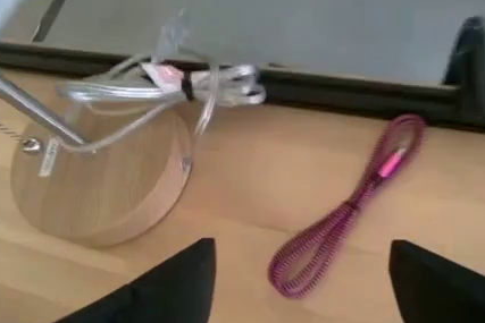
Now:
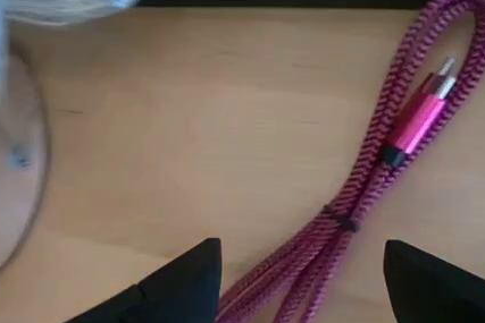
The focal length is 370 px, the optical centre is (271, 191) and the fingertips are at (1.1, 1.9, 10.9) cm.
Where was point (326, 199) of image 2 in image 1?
[344, 198]
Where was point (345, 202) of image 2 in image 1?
[354, 198]
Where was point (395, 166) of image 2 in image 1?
[378, 182]
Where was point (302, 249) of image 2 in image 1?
[330, 221]
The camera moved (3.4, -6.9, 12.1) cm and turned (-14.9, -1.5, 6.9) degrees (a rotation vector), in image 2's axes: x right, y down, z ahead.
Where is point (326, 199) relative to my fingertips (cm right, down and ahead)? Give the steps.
Same point in image 1: (344, 198)
Lens distortion: small
With the camera's turn undone = (344, 198) rotated by (14.9, 1.5, -6.9) degrees = (351, 90)
Parallax in y = 90 - 199 = -109 px
Pixels from centre = 90 - 191 = -101 px
Depth = (focal length * move down - pixels from centre * move ahead) / parallax = (370 * (-6.9) - (-101) * 12.1) / (-109) = (-2553 - (-1222.1)) / (-109) = -1330.9 / (-109) = 12.2 cm
Right of the camera = (x - centre x) * depth / focal length = (326 - 271) * 12.2 / 370 = 1.8 cm
Down from the camera = (y - centre y) * depth / focal length = (199 - 191) * 12.2 / 370 = 0.3 cm
Offset = (right, down, depth) - fingertips = (1.8, 0.3, 12.2) - (1.1, 1.9, 10.9) = (0.7, -1.6, 1.3) cm
If I closed now, would that point be between the fingertips? no
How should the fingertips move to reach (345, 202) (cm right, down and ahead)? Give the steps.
Same point in image 1: (354, 198)
Lens distortion: small
With the camera's turn undone = (354, 198) rotated by (14.9, 1.5, -6.9) degrees = (362, 89)
Parallax in y = 89 - 202 = -113 px
Pixels from centre = 89 - 191 = -102 px
Depth = (focal length * move down - pixels from centre * move ahead) / parallax = (370 * (-6.9) - (-102) * 12.1) / (-113) = (-2553 - (-1234.2)) / (-113) = -1318.8 / (-113) = 11.7 cm
Right of the camera = (x - centre x) * depth / focal length = (345 - 271) * 11.7 / 370 = 2.3 cm
Down from the camera = (y - centre y) * depth / focal length = (202 - 191) * 11.7 / 370 = 0.3 cm
Offset = (right, down, depth) - fingertips = (2.3, 0.3, 11.7) - (1.1, 1.9, 10.9) = (1.2, -1.6, 0.8) cm
If I closed now, would that point be between the fingertips? maybe
